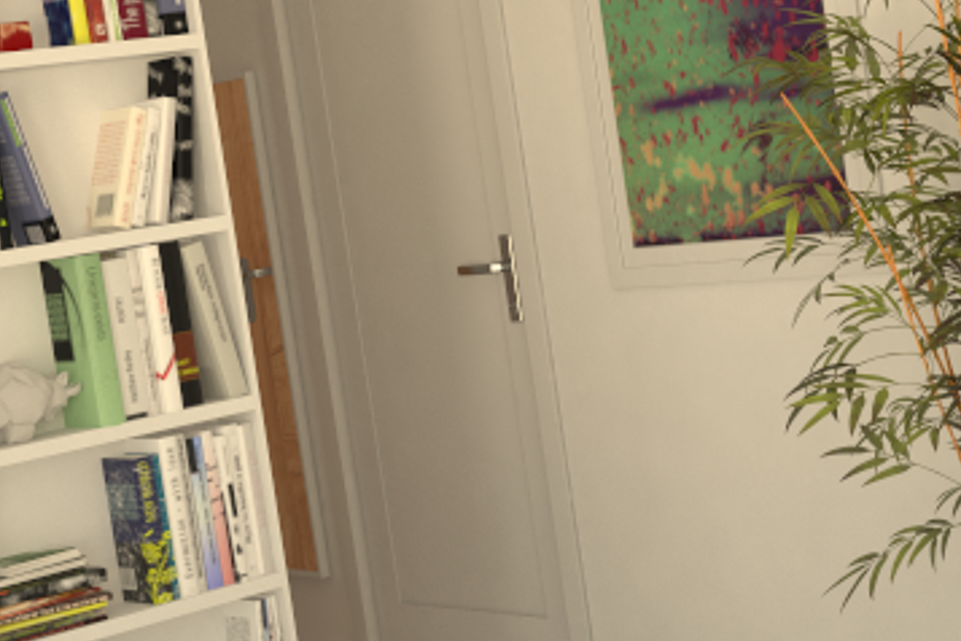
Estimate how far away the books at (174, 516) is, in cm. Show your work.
Edges: (161, 438), (198, 594)
Real size ≈ 31.5 cm
Size in the image = √((198 - 161)² + (594 - 438)²) = 160 px
Focal length ≈ 2390 px
Depth = focal length × real size / size in the image = 2390 × 31.5 / 160 = 470.5 cm
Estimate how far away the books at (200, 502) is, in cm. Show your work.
Edges: (186, 437), (228, 584)
Real size ≈ 30.4 cm
Size in the image = √((228 - 186)² + (584 - 437)²) = 153 px
Depth = focal length × real size / size in the image = 2390 × 30.4 / 153 = 474.9 cm
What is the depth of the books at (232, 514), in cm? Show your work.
Edges: (221, 428), (244, 580)
Real size ≈ 30.4 cm
Size in the image = √((244 - 221)² + (580 - 428)²) = 154 px
Depth = focal length × real size / size in the image = 2390 × 30.4 / 154 = 471.8 cm
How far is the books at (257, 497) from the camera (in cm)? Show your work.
Edges: (243, 421), (275, 571)
Real size ≈ 30.6 cm
Size in the image = √((275 - 243)² + (571 - 421)²) = 153 px
Depth = focal length × real size / size in the image = 2390 × 30.6 / 153 = 478.0 cm
